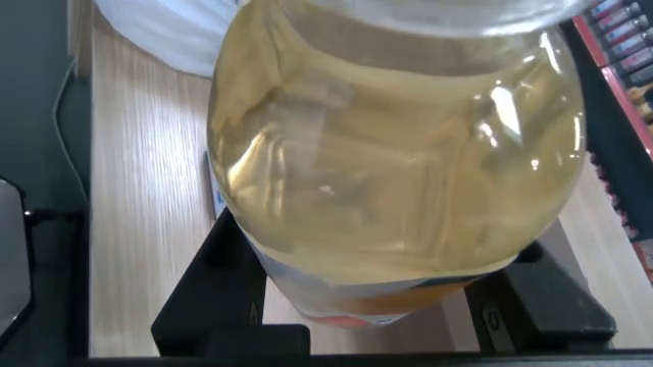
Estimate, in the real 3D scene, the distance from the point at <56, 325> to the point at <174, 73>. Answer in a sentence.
The distance from the point at <56, 325> to the point at <174, 73> is 72.2 centimetres.
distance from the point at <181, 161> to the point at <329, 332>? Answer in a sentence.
From the point at <181, 161> to the point at <329, 332> it is 27.0 centimetres.
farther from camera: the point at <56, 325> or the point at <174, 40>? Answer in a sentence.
Measured from the camera, the farther of the point at <56, 325> and the point at <174, 40> is the point at <56, 325>.
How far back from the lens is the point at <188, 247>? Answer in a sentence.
In camera coordinates, the point at <188, 247> has a depth of 35.2 centimetres.
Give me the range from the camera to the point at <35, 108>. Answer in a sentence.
The camera is separated from the point at <35, 108> by 90.6 centimetres.
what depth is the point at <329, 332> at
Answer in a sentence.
The camera is separated from the point at <329, 332> by 40.7 centimetres.
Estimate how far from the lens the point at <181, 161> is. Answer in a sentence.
The point at <181, 161> appears at a camera distance of 38.1 centimetres.
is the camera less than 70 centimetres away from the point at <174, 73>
yes
